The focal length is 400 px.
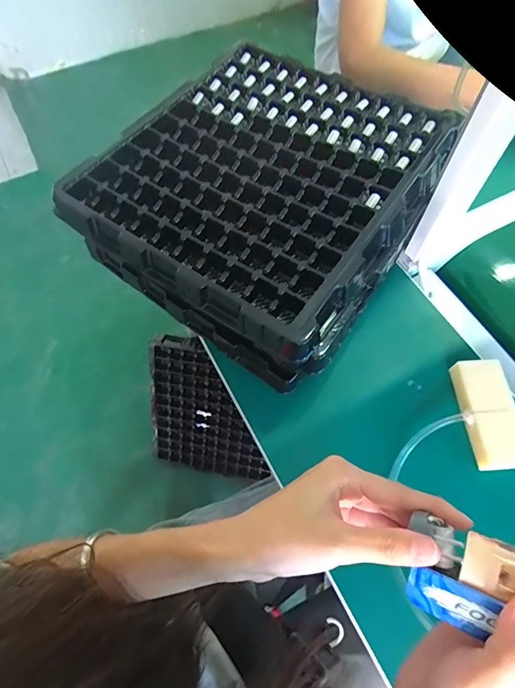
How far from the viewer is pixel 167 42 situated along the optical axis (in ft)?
6.961

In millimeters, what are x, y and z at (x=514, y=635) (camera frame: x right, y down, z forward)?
(119, 135, 184)

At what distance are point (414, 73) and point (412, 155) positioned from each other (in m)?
0.341

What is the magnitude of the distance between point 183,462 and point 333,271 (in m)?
0.851

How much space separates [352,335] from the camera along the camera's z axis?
50.9 centimetres

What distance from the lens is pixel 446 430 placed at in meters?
0.449

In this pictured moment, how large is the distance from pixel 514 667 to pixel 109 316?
1.447m

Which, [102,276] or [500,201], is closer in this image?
[500,201]

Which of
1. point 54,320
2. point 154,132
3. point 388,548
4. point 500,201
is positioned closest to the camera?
point 388,548

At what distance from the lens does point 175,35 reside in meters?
2.102

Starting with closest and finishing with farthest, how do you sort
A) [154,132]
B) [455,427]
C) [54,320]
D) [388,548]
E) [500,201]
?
[388,548] < [455,427] < [154,132] < [500,201] < [54,320]

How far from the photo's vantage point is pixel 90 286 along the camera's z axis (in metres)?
1.453

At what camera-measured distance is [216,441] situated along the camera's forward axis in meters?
1.077

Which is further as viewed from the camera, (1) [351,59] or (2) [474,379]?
(1) [351,59]

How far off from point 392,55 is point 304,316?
1.963 feet

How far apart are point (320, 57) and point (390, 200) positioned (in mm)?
727

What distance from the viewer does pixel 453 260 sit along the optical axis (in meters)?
0.608

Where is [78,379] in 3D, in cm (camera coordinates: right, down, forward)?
(-62.8, 12.5, 138.8)

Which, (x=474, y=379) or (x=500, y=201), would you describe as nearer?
(x=474, y=379)

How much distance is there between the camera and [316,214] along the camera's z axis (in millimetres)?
457

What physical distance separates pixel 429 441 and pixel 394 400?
0.197 ft

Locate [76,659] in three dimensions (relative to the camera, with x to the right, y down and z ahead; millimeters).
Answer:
(-92, 160, 201)

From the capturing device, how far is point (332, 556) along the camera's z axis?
21.9cm
